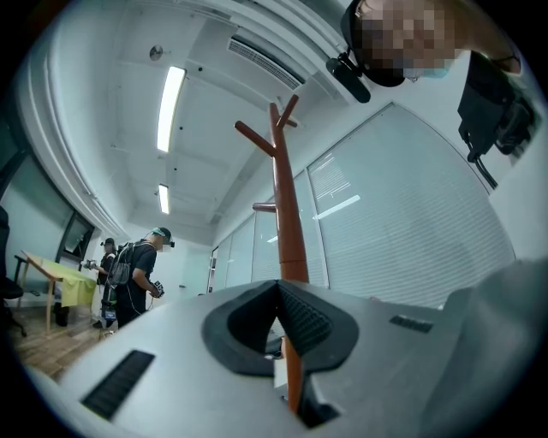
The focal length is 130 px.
Query: What's the camera's distance to the spot at (205, 200)? Use m. No need to be exact.
Result: ~3.3 metres
Query: Find the distance between the spot at (365, 204) and the spot at (205, 200). Use m. No need to be exact.
Result: ~3.6 metres
Query: Give me the range from the camera to the spot at (294, 142). Use m. No need to be exact.
Result: ~1.7 metres
Query: In terms of distance from the camera, does the spot at (299, 149) exceed the spot at (372, 159)? Return a boolean.
Result: true
